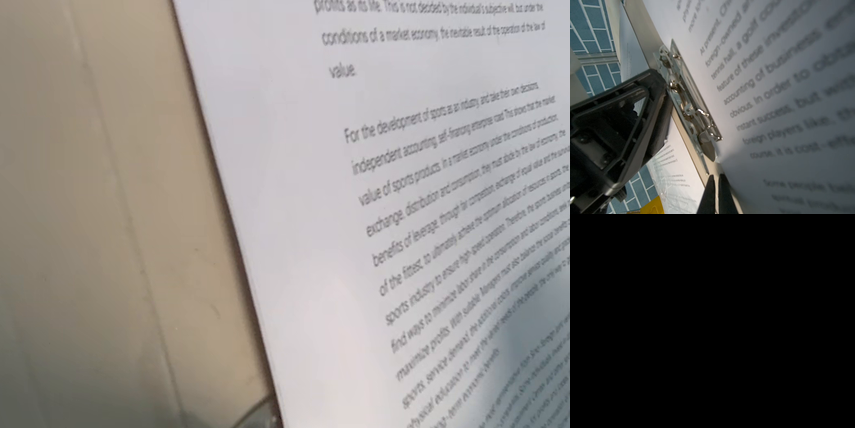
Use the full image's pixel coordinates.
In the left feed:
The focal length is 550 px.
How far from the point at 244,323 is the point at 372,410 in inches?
1.68

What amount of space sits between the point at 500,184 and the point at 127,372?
0.142m

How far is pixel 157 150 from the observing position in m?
0.090

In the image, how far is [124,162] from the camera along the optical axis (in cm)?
8.6

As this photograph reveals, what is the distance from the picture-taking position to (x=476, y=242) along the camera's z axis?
0.166m

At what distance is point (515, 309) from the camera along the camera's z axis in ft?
0.600

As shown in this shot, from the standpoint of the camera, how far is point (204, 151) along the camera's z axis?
0.317 feet

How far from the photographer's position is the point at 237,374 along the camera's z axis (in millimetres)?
96

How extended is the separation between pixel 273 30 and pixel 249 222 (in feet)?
0.121

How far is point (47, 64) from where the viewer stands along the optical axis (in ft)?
0.260

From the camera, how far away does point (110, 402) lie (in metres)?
0.079

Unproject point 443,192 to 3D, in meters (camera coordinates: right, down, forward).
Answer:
(0.044, -0.005, 0.154)

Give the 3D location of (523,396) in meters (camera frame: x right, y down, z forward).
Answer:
(0.082, 0.059, 0.183)

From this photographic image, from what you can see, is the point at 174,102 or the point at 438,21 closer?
the point at 174,102

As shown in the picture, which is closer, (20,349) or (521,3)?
(20,349)

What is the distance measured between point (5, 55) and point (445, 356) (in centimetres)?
12.1
